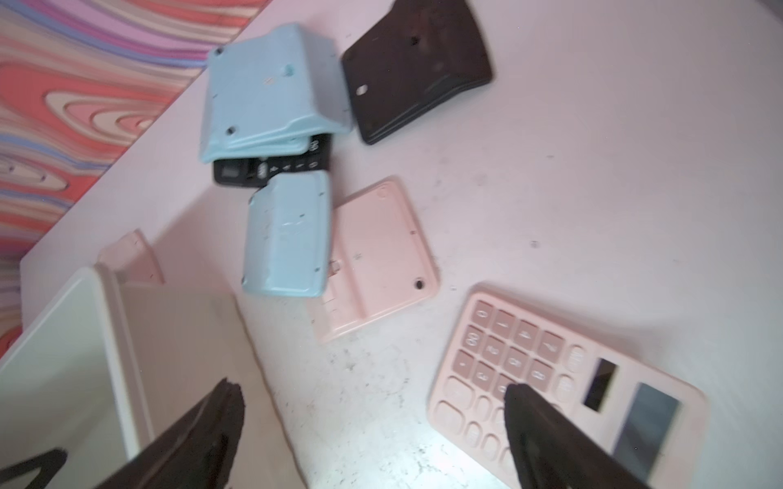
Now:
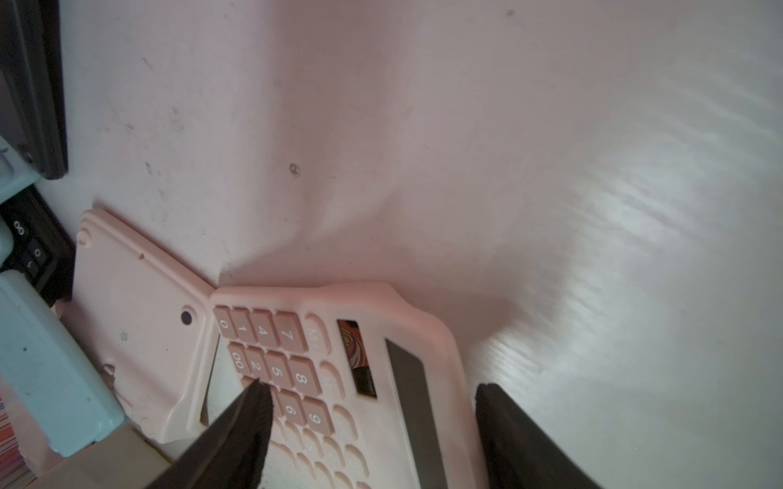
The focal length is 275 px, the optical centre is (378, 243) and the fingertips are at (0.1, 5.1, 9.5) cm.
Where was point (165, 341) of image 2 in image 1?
[387, 282]
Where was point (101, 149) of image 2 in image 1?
[415, 155]
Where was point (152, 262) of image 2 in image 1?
[417, 240]
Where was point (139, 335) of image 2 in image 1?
[370, 264]
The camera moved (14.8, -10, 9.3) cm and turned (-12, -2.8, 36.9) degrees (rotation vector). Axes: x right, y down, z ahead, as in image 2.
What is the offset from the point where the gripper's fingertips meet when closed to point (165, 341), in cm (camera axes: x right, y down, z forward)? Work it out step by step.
Same point in image 1: (387, 282)
Lens distortion: small
With the camera's turn undone = (387, 282) rotated by (12, 2.8, -36.9) degrees = (403, 211)
Shift in x = 403 − 165 = 238 px
Pixels from centre = 403 − 378 = 25 px
Depth = (focal length × move right − pixels from centre × move ahead) / shift = (275 × 14.8 − 25 × 9.3) / 238 = (4070 − 232.5) / 238 = 3837.5 / 238 = 16.1 cm
Right of the camera ≈ -12.5 cm
Down from the camera ≈ 5.4 cm
From the fingertips = (right, down, depth) − fingertips = (-12.5, 5.4, 16.1) − (0.1, 5.1, 9.5) = (-12.6, 0.3, 6.6) cm
Would the fingertips close on that exact spot? no
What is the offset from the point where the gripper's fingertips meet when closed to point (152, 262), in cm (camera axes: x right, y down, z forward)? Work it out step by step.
Same point in image 1: (417, 240)
Lens distortion: small
With the camera's turn undone = (417, 240) rotated by (12, 2.8, -36.9) degrees = (403, 157)
Shift in x = 403 − 152 = 251 px
Pixels from centre = 403 − 378 = 25 px
Depth = (focal length × move right − pixels from centre × move ahead) / shift = (275 × 14.8 − 25 × 9.3) / 251 = (4070 − 232.5) / 251 = 3837.5 / 251 = 15.3 cm
Right of the camera = (x − centre x) × depth / focal length = (152 − 378) × 15.3 / 275 = -12.6 cm
Down from the camera = (y − centre y) × depth / focal length = (262 − 243) × 15.3 / 275 = 1.1 cm
From the fingertips = (right, down, depth) − fingertips = (-12.6, 1.1, 15.3) − (0.1, 5.1, 9.5) = (-12.7, -4.0, 5.8) cm
Would the fingertips close on that exact spot? no
